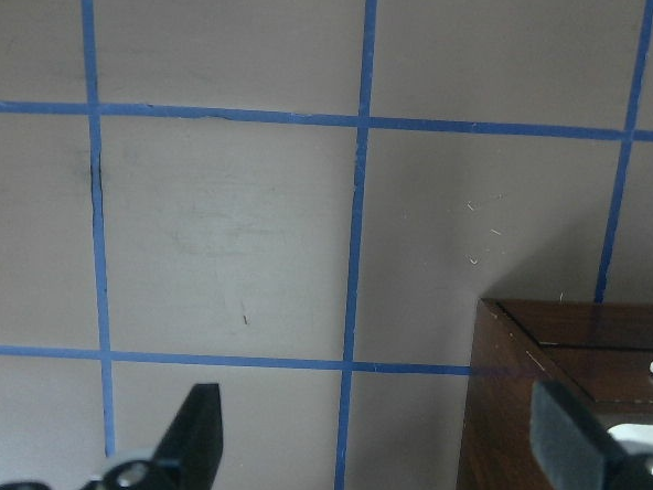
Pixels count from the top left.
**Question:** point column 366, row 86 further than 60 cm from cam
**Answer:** No.

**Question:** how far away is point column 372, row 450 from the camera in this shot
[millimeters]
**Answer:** 520 mm.

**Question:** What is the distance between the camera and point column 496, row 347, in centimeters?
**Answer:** 44.0 cm.

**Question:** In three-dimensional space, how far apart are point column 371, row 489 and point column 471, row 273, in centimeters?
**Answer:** 24.8 cm.

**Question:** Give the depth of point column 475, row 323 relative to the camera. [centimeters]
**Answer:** 49.1 cm.

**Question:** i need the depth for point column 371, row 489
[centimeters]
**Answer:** 52.8 cm.

